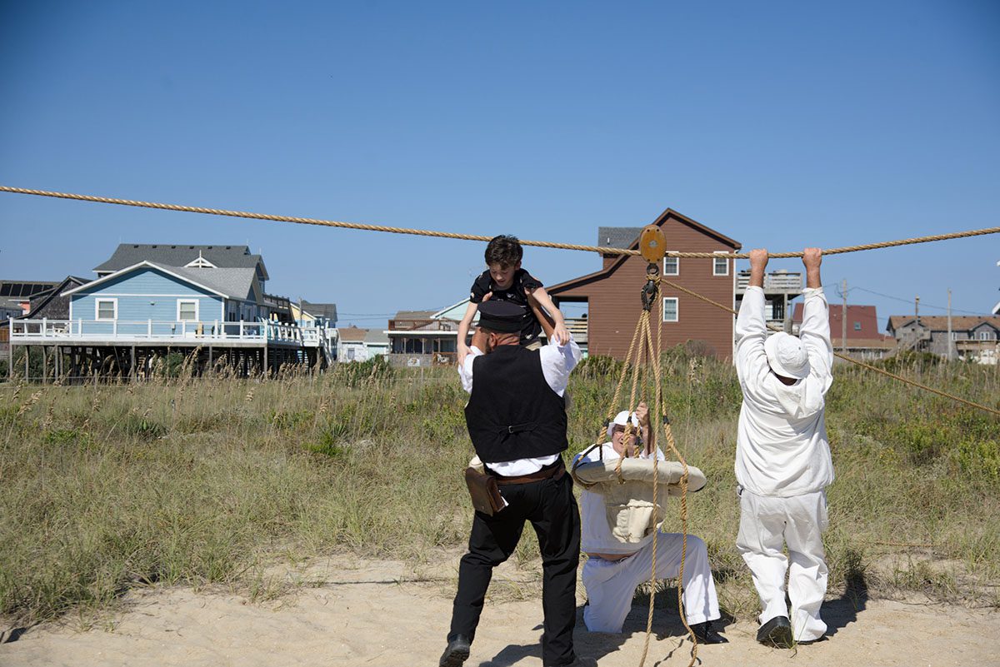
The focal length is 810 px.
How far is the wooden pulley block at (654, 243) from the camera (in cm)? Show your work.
Edge pixels: (652, 224), (652, 263)
Real size ≈ 22.2 cm
Size in the image = 263 − 224 = 39 px
Depth = focal length × real size ÷ size in the image = 810 × 22.2 ÷ 39 = 461.1 cm
